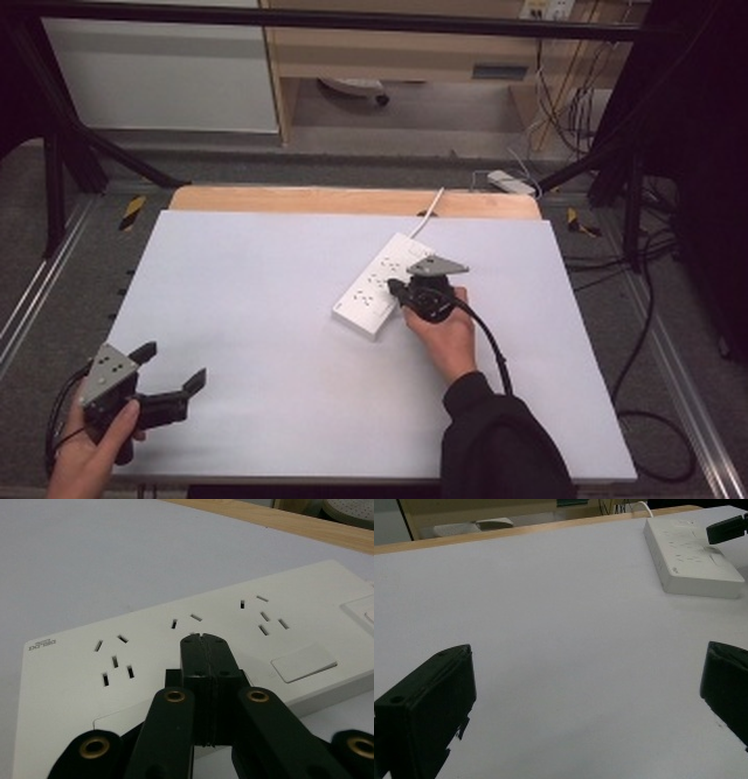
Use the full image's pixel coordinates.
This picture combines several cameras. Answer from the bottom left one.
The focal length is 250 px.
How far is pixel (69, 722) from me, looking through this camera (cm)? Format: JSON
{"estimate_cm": 11.0}
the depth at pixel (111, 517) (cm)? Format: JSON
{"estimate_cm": 30.3}
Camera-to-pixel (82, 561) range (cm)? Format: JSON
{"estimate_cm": 24.2}
